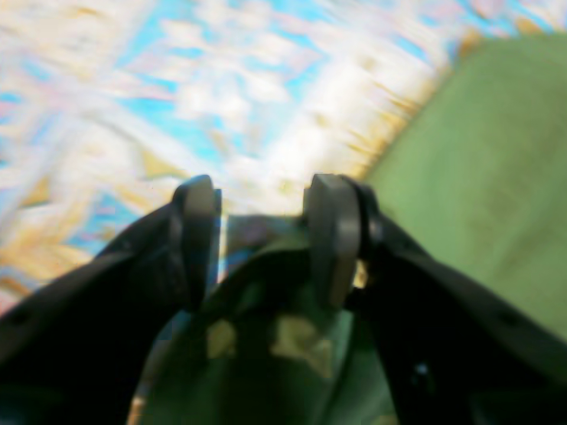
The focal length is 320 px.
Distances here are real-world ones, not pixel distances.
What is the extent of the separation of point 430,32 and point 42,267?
200 millimetres

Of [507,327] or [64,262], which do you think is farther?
[64,262]

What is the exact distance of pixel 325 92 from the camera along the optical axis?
143mm

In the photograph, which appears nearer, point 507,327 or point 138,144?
point 507,327

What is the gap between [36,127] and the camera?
0.454ft

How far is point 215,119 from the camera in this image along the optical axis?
140 mm

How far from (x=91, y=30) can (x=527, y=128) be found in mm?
199

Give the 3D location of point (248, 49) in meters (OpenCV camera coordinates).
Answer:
(-0.016, -0.073, 0.144)

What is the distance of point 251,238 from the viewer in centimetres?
13.6

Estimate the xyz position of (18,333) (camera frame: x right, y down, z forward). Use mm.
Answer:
(-45, 21, 52)

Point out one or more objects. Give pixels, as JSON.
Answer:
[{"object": "t-shirt", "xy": [526, 195]}]

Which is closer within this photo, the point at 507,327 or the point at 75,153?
the point at 507,327

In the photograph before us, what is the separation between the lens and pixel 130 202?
13.6 cm

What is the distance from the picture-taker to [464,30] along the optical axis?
0.148m

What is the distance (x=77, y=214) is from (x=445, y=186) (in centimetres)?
15.8

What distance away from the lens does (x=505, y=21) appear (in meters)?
0.148

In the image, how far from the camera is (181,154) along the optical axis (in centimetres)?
13.8

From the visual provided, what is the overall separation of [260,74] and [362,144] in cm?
5.5
